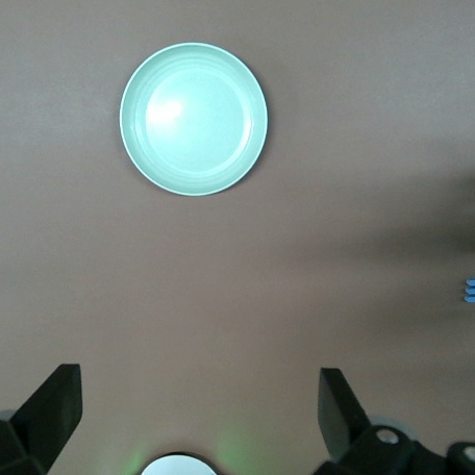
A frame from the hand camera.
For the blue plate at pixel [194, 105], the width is 19.9 cm.
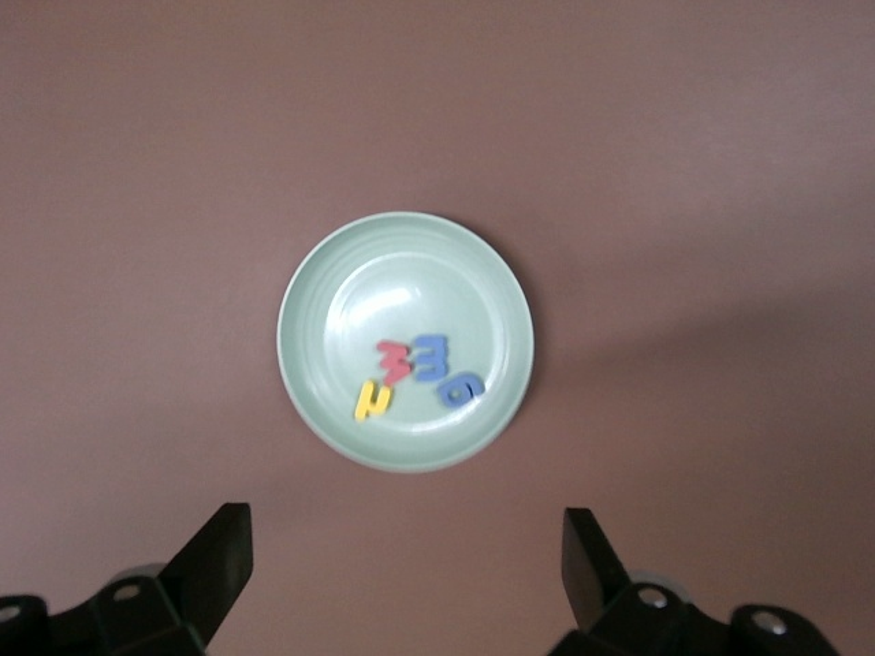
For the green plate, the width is 19.8 cm.
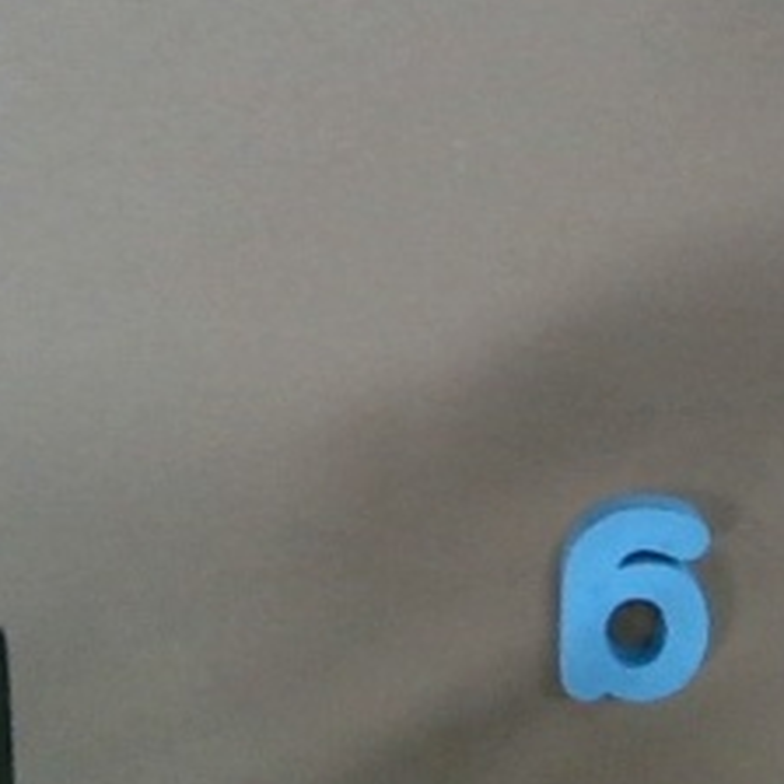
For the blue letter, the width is 2.3 cm.
